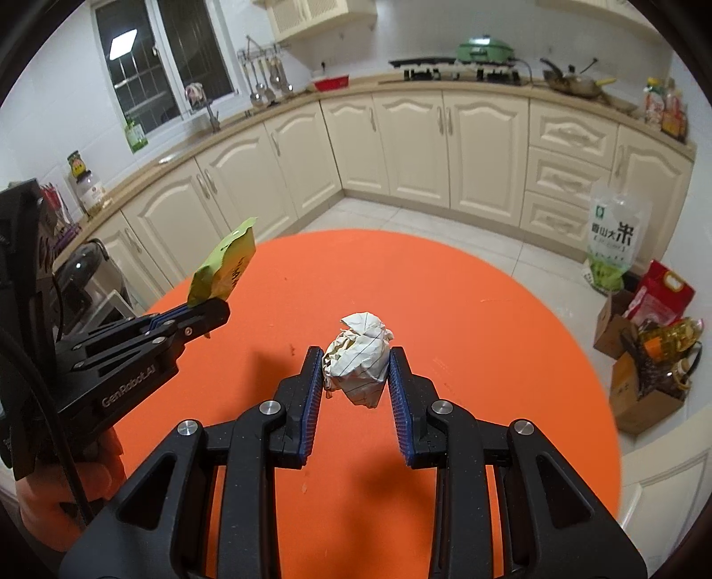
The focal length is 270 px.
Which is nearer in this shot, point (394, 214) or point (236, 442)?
point (236, 442)

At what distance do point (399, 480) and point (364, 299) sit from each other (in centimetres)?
15.9

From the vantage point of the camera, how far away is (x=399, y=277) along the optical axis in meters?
0.264

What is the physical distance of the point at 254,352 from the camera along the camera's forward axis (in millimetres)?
233

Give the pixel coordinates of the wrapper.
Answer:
[225, 267]

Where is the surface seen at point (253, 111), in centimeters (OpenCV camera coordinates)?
(-67.2, -119.6, 150.2)

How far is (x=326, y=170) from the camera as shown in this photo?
163.5 cm

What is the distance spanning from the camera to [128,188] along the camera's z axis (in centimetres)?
90.1

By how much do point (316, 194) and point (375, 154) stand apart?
0.450 meters

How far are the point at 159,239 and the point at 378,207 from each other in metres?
1.263

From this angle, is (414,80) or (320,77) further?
(320,77)

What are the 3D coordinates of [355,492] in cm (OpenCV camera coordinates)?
(0.2, 12.8, 13.7)

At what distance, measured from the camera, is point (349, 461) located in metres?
0.153

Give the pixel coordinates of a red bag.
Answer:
(659,294)

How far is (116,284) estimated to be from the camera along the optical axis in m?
0.534

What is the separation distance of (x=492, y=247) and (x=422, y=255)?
1.148m

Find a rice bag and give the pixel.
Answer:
(612, 241)

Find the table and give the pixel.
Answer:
[490,334]

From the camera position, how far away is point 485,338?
7.74 inches

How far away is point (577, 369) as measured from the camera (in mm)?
154

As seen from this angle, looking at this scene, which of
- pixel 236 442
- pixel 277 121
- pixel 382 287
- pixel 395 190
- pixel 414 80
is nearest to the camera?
pixel 236 442
